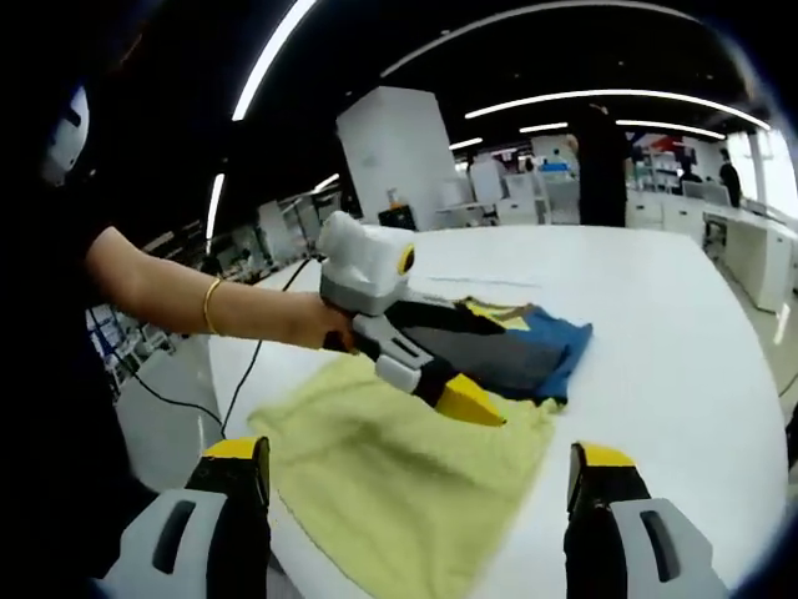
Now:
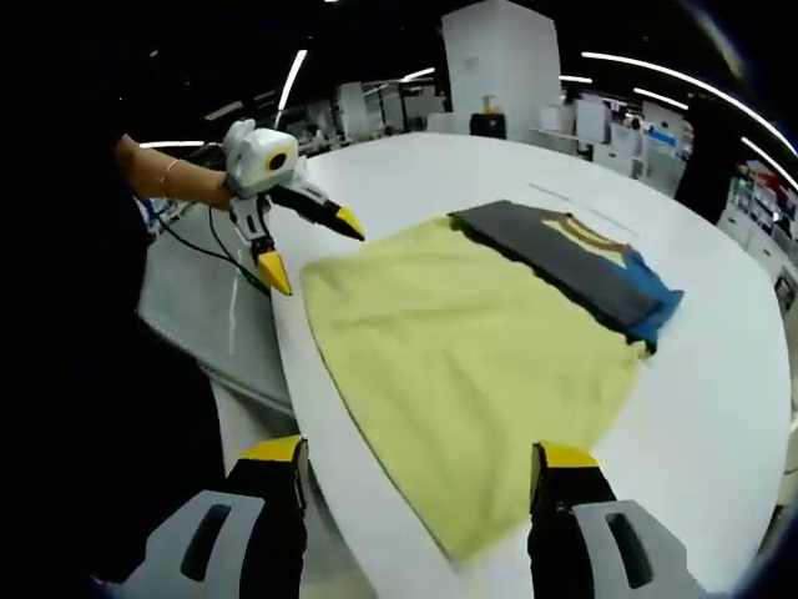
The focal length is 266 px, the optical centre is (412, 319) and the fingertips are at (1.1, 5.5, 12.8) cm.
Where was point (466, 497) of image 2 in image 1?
[414, 584]
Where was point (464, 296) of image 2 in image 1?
[382, 416]
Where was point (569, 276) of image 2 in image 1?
[471, 365]
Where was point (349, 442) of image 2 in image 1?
[312, 558]
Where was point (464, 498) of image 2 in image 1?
[414, 586]
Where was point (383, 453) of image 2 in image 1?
[341, 563]
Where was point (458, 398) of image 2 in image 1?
[389, 508]
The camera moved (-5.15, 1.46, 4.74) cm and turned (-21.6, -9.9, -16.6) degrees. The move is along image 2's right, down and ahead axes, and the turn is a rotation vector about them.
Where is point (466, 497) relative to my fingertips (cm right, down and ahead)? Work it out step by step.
In image 1: (414, 584)
Lens distortion: too large to triangulate
Estimated depth ≈ 13.5 cm
Right of the camera ≈ 3.4 cm
Down from the camera ≈ 11.0 cm
From the fingertips = (right, down, depth) − fingertips = (3.4, 11.0, 13.5) − (1.1, 5.5, 12.8) = (2.3, 5.5, 0.7) cm
Between the fingers? no
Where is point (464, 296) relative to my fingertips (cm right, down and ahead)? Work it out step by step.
In image 1: (382, 416)
Lens distortion: too large to triangulate
Estimated depth ≈ 26.3 cm
Right of the camera = (x − centre x) × depth / focal length = (464 − 412) × 26.3 / 266 = 5.1 cm
Down from the camera = (y − centre y) × depth / focal length = (296 − 319) × 26.3 / 266 = -2.3 cm
From the fingertips = (right, down, depth) − fingertips = (5.1, -2.3, 26.3) − (1.1, 5.5, 12.8) = (4.0, -7.8, 13.5) cm
Between the fingers? no
